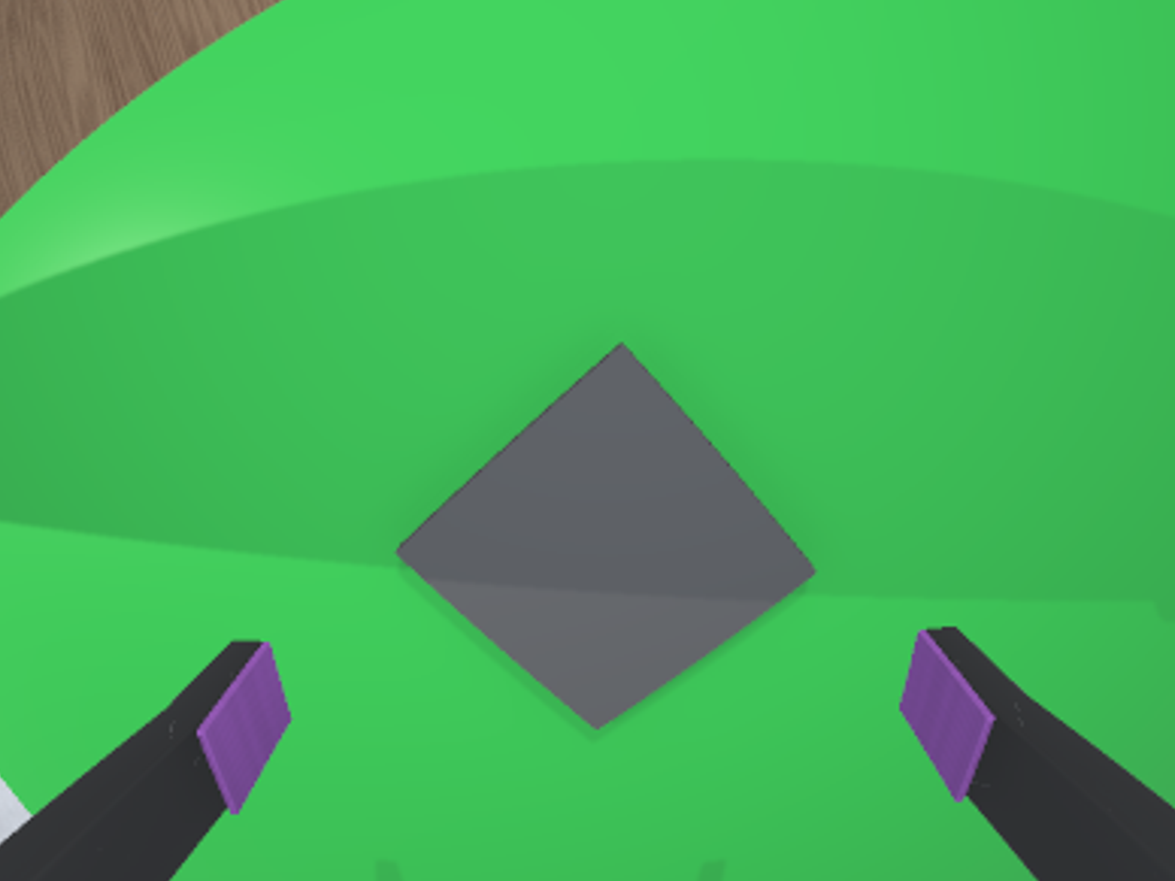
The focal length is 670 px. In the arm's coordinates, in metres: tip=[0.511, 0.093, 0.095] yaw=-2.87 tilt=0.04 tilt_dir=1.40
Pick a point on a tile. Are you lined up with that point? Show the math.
Tile: at (607, 543)
Spot straight below the gripper: (596, 516)
Offset right in the image ~ 0.003 m
Offset up in the image ~ -0.008 m
Image right, in the arm's axes = (cos(yaw), sin(yaw)) = (cos(-2.87), sin(-2.87)) = (-0.963, -0.268)
Image up, in the arm's axes = (-sin(yaw), cos(yaw)) = (0.268, -0.963)
Move = offset right * image right + offset up * image up = 0.003 * (-0.963, -0.268) + (-0.008) * (0.268, -0.963) = (-0.005, 0.007) m
Target = tip + move = (0.511, 0.093) + (-0.005, 0.007) = (0.506, 0.100) m
Length of the move = sqrt((-0.005)**2 + 0.007**2) = 0.009 m
Lined up (within 0.02 m)? 0.009 < 0.02, so yes
